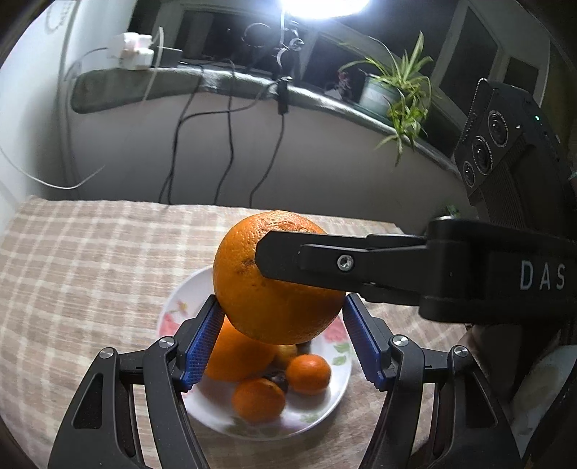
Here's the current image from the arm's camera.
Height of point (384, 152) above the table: 128 millimetres
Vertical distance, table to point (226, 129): 84 millimetres
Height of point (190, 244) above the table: 0 millimetres
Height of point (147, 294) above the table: 0 millimetres
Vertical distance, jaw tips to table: 104 millimetres
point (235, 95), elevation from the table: 155 millimetres
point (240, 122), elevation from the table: 102 millimetres
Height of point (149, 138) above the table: 54 millimetres
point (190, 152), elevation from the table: 29 millimetres
